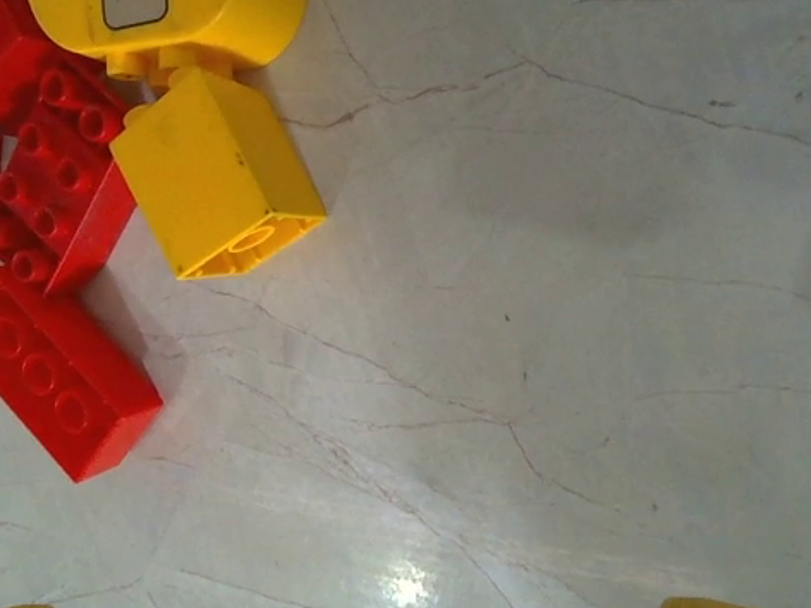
**Question:** Suppose the red lego at (42, 352) was accidentally set down in the yellow lego at (213, 172)'s spot. To return it, should it go right or left in this view?
**Answer:** Left.

**Question:** Is the strip of image to the left of the yellow lego at (213, 172) wider than the strip to its right?
**Answer:** No.

